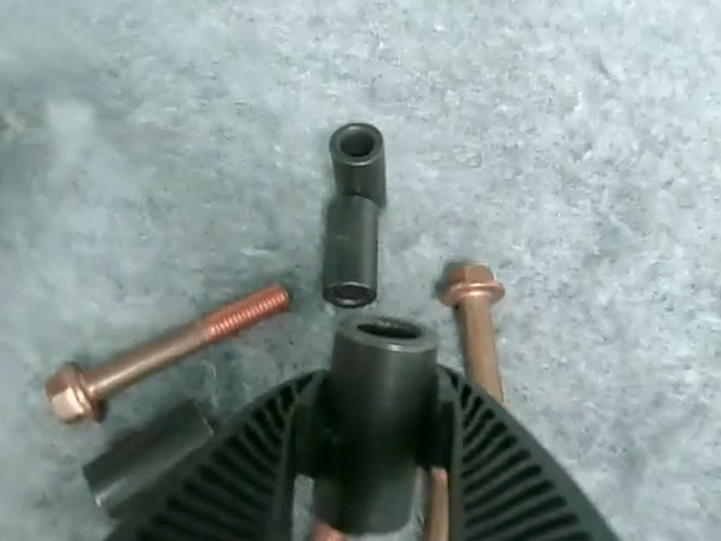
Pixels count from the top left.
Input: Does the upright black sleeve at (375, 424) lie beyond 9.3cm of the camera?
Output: Yes
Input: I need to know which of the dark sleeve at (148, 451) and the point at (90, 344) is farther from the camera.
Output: point at (90, 344)
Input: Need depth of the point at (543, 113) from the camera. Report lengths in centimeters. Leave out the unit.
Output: 25.4
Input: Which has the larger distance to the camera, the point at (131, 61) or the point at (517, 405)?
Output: point at (131, 61)
